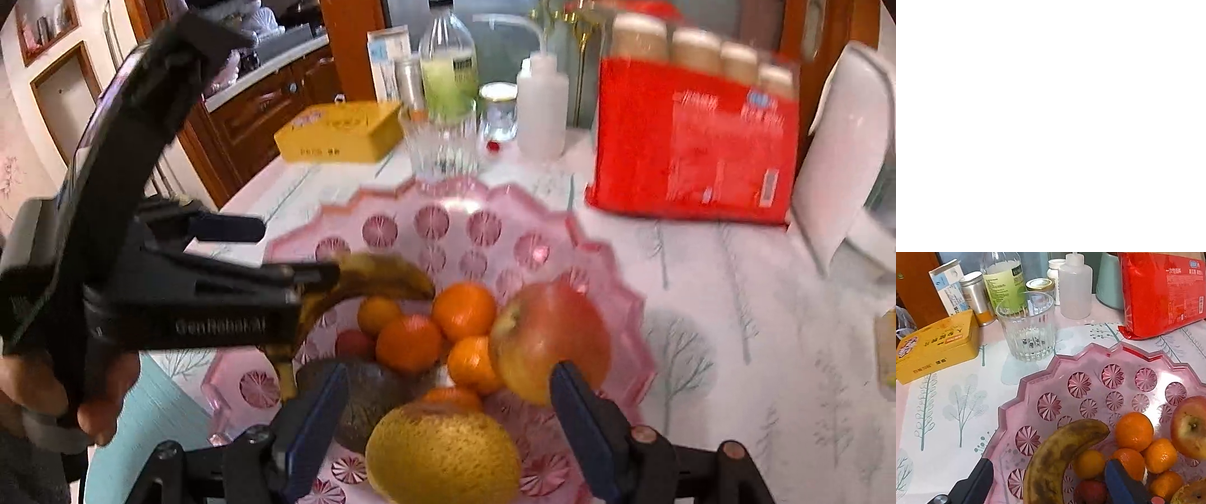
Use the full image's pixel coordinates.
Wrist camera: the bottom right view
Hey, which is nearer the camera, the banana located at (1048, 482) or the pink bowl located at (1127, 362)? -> the banana
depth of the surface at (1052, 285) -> 13.5 inches
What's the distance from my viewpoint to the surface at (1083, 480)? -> 6.6 inches
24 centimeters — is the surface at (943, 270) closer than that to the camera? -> nope
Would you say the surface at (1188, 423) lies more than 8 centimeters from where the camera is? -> yep
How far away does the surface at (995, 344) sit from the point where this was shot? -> 13.4 inches
